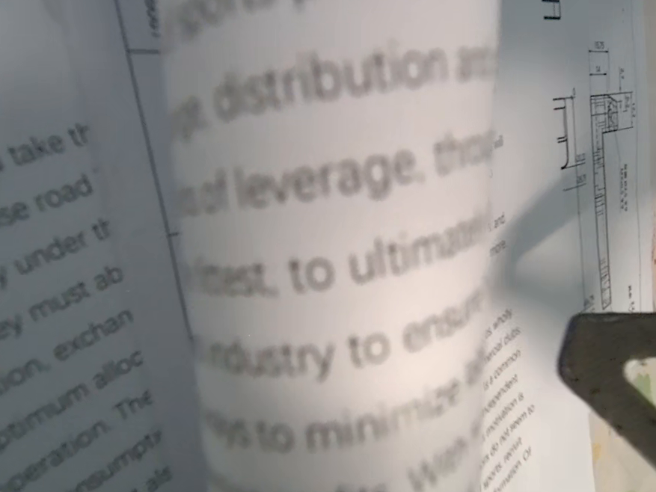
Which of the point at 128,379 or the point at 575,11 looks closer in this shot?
the point at 128,379

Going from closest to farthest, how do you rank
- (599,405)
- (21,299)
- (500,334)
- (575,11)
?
(21,299) → (599,405) → (500,334) → (575,11)

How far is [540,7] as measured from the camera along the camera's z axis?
0.490ft

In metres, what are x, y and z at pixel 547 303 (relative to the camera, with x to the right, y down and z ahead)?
(0.070, 0.018, 0.156)

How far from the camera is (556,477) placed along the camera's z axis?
0.162m

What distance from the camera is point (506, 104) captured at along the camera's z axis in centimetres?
14.0

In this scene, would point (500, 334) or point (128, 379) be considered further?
point (500, 334)

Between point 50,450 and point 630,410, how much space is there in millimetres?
110

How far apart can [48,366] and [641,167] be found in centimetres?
21.5

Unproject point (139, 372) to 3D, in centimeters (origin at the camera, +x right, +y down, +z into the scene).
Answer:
(-3.0, 1.9, 8.0)

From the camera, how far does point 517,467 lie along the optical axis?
0.479 feet

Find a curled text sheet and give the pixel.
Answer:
(330, 250)

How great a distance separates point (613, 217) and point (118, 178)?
176 millimetres

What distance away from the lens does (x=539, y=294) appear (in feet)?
0.503

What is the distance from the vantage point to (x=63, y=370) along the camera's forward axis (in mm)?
74

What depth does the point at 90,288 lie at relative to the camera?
0.076m

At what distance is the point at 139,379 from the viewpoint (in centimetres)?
8.0

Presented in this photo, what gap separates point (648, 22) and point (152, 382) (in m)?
0.222
